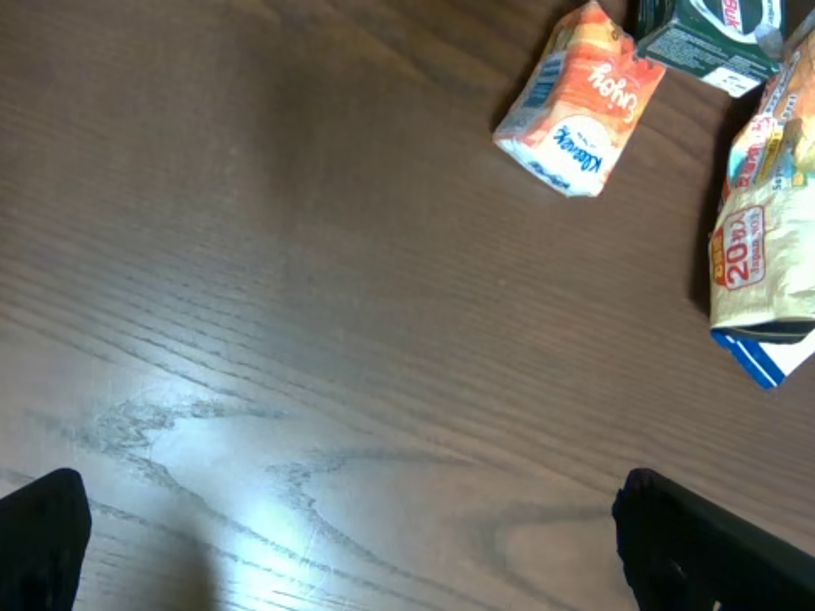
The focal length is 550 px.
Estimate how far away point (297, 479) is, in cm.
29.3
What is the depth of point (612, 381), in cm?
30.6
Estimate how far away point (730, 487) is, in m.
0.326
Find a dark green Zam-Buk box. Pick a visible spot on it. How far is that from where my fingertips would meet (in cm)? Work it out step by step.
Where the fingertips would meet: pixel (341, 501), depth ≈ 9.5 cm
Dark green Zam-Buk box: pixel (707, 36), depth ≈ 23.6 cm
Ahead = object depth - fingertip depth = 23.6 - 9.5 = 14.1 cm
Right of the fingertips ≈ 15.7 cm
Down from the fingertips ≈ -15.1 cm
Total distance = √(ahead² + right² + down²) = √(14.1² + 15.7² + (-15.1)²) = 25.9 cm
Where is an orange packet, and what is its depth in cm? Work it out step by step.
Location: (567, 126)
Opposite edges: (535, 71), (632, 128)
Span in the image = √((632 - 535)² + (128 - 71)²) = 113 px
Real span ≈ 5.1 cm
Distance = focal length × real span / span in the image = 550 × 5.1 / 113 = 24.8 cm
